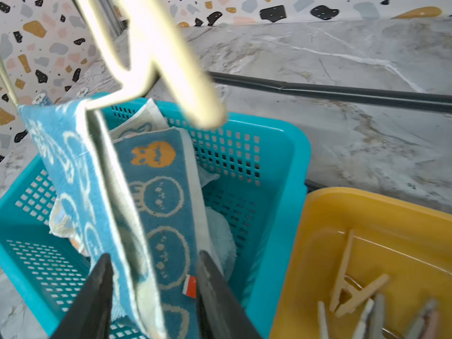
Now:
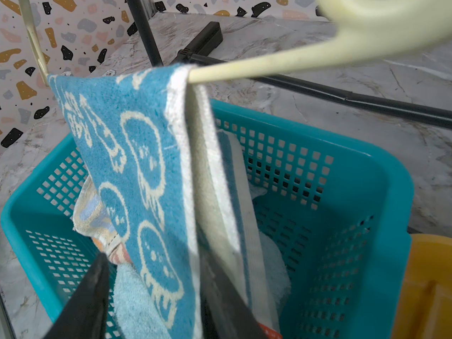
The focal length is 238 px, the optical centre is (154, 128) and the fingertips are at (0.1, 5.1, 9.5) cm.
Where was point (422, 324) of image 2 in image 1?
[339, 264]
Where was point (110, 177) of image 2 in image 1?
[65, 189]
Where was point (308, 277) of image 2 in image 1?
[254, 242]
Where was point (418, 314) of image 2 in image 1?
[337, 257]
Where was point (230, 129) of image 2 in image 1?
[182, 126]
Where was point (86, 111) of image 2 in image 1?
[44, 134]
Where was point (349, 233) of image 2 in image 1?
[275, 198]
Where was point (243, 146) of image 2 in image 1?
[194, 139]
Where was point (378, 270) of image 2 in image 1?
[281, 218]
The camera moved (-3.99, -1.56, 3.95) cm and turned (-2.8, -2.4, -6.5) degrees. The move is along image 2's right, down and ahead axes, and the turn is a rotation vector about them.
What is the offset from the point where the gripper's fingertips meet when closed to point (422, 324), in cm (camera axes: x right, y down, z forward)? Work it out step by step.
Match in image 1: (339, 264)
Lens distortion: small
Corrected for the turn = (339, 264) rotated by (2.8, 2.4, 6.5) degrees = (334, 274)
Parallax in x = 334 - 422 = -88 px
Pixels from centre = 334 - 154 = 180 px
Depth = (focal length × move right - pixels from centre × move ahead) / parallax = (238 × (-3.99) - 180 × 3.95) / (-88) = (-949.62 - 711) / (-88) = -1660.62 / (-88) = 18.9 cm
Right of the camera ≈ 21.3 cm
Down from the camera ≈ 14.5 cm
From the fingertips = (right, down, depth) - fingertips = (21.3, 14.5, 18.9) - (0.1, 5.1, 9.5) = (21.2, 9.4, 9.4) cm
Would the fingertips close on that exact spot? no
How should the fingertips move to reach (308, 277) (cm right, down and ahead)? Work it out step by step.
Match in image 1: (254, 242)
Lens distortion: small
Corrected for the turn = (254, 242) rotated by (2.8, 2.4, 6.5) degrees = (251, 241)
Parallax in x = 251 - 308 = -57 px
Pixels from centre = 251 - 154 = 97 px
Depth = (focal length × move right - pixels from centre × move ahead) / parallax = (238 × (-3.99) - 97 × 3.95) / (-57) = (-949.62 - 383.15) / (-57) = -1332.77 / (-57) = 23.4 cm
Right of the camera ≈ 15.2 cm
Down from the camera ≈ 13.6 cm
From the fingertips = (right, down, depth) - fingertips = (15.2, 13.6, 23.4) - (0.1, 5.1, 9.5) = (15.1, 8.5, 13.9) cm
Would the fingertips close on that exact spot? no
